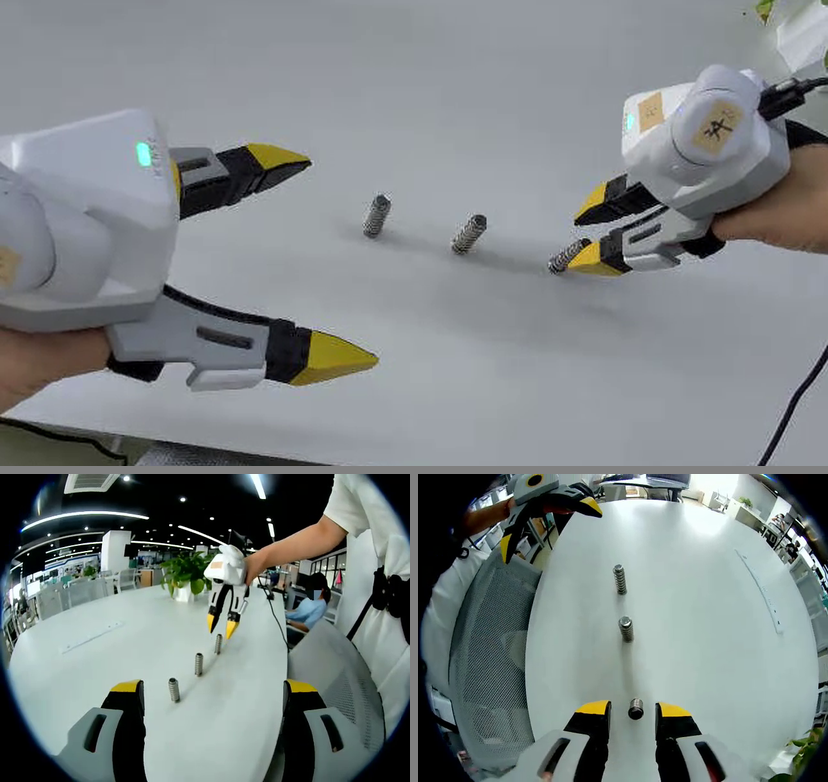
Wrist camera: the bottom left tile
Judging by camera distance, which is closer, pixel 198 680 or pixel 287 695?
pixel 287 695

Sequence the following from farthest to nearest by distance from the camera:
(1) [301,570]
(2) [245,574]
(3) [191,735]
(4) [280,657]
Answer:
(1) [301,570] → (4) [280,657] → (2) [245,574] → (3) [191,735]

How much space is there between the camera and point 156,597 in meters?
0.843

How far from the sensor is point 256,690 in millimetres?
255

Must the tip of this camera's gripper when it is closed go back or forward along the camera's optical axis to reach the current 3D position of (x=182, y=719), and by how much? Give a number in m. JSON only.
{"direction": "forward", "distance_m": 0.069}

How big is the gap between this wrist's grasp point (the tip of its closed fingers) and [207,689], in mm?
155

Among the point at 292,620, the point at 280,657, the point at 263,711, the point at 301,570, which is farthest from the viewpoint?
the point at 301,570

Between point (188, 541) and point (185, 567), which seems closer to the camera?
point (185, 567)

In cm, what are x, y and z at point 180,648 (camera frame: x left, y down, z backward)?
(8.6, 6.5, -37.6)

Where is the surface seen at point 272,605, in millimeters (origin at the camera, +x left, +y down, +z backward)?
(-472, -148, -969)

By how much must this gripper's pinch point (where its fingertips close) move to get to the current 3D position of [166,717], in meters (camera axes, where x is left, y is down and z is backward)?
(0.078, 0.098, -0.065)

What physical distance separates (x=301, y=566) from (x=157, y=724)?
6.780 m

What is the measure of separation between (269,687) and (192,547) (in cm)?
620.8

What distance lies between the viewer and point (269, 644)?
1.451 ft

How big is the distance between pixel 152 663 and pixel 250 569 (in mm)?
317

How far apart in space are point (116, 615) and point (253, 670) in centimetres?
60.7

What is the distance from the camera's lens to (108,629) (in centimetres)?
40.6

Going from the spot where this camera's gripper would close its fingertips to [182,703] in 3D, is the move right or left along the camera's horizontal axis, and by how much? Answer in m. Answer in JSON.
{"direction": "left", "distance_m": 0.055}

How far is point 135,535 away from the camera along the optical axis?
413.8cm

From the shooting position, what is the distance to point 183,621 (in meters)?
0.537

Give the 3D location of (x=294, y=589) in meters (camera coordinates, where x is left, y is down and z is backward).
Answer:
(-1.956, -0.844, -2.703)

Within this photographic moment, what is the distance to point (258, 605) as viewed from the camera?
908 millimetres

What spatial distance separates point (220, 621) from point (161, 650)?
11.57 inches

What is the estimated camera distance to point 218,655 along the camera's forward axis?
1.183ft

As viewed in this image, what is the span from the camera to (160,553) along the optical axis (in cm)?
526.1

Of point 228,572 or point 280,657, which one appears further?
point 280,657

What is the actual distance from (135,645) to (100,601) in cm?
72.1
